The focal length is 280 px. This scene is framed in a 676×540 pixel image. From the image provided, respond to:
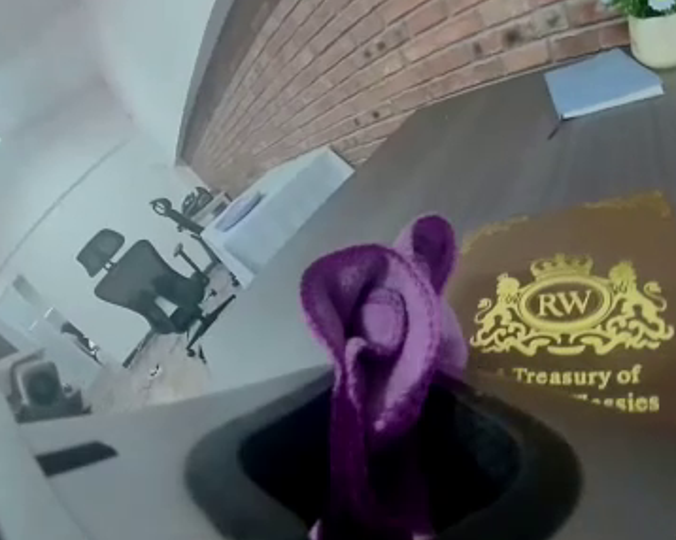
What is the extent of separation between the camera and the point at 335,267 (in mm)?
103

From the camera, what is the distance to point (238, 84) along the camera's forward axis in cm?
123.4

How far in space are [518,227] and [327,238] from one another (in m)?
0.337

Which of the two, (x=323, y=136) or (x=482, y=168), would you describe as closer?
(x=482, y=168)

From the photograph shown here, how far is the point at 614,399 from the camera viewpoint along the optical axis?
81mm

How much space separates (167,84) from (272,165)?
904mm

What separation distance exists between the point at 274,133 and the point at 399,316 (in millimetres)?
1539

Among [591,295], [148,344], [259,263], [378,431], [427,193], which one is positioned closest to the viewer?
[378,431]

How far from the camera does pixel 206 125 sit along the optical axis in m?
1.962

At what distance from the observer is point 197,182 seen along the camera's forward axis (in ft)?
11.687

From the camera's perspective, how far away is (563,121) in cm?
27.1

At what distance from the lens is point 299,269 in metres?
0.463

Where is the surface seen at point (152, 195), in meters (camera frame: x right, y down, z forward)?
(-2.427, -0.880, 3.348)

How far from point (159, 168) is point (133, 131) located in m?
0.618

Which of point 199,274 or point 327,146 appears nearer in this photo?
point 327,146

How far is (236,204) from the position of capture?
4.212 feet

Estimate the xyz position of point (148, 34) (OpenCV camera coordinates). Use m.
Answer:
(-1.132, -1.246, 1.149)

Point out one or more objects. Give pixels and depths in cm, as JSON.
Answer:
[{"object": "cloth", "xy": [382, 337], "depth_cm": 9.4}]
